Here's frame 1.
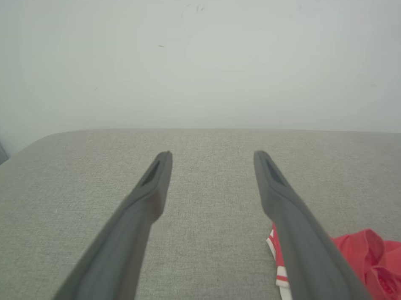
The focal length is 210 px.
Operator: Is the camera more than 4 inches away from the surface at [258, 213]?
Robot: yes
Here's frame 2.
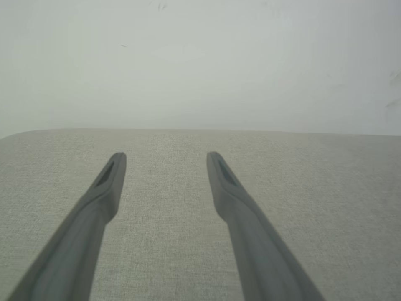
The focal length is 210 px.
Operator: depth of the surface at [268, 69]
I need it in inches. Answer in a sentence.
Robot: The camera is 24.2 inches from the surface at [268, 69].
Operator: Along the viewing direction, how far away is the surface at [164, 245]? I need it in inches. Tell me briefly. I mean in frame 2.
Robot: 8.6 inches, roughly.
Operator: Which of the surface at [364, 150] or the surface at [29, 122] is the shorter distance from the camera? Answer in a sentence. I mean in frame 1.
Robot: The surface at [364, 150] is nearer the lens.
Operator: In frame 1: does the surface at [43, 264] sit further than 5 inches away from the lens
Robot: yes
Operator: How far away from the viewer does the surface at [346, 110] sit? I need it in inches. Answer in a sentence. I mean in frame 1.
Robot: I'd say 25.4 inches.
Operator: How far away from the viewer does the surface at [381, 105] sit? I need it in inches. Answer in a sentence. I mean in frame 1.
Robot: It's about 24.6 inches away.
